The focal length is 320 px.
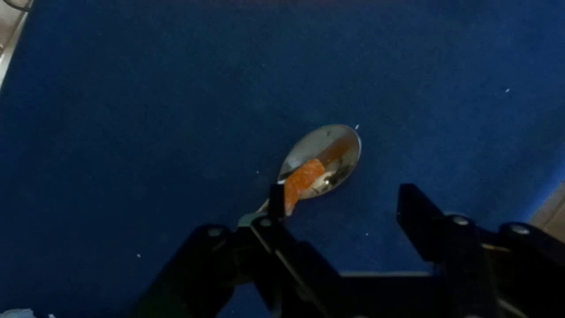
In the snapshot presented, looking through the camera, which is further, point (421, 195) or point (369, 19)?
point (369, 19)

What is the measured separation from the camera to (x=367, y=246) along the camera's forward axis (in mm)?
199

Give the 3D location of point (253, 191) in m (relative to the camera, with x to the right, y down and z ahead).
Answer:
(-0.019, 0.018, 0.201)

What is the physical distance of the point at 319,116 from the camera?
0.196 m

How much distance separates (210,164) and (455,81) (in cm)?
15.5

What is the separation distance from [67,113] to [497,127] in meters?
0.262

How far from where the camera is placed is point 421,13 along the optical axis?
7.45 inches

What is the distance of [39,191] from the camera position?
0.207 m

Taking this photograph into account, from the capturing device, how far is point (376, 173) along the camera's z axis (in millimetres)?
196

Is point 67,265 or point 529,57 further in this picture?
point 67,265

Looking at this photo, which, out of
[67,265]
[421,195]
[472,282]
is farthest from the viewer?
[67,265]

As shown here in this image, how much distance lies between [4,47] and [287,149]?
188 millimetres

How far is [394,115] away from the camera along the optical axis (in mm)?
193

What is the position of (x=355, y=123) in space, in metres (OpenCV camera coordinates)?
(0.043, -0.023, 0.195)

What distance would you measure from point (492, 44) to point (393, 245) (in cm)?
13.1

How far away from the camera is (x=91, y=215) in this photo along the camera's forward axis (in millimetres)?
207

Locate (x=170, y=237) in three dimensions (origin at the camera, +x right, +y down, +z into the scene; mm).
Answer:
(-73, 48, 205)

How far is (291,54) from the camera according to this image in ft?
0.639

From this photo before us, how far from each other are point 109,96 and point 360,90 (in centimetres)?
15.4

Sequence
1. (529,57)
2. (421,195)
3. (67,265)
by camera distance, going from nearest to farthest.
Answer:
(421,195) < (529,57) < (67,265)

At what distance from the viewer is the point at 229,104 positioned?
19.8 centimetres

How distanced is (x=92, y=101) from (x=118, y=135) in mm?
27

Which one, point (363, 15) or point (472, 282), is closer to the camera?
point (472, 282)
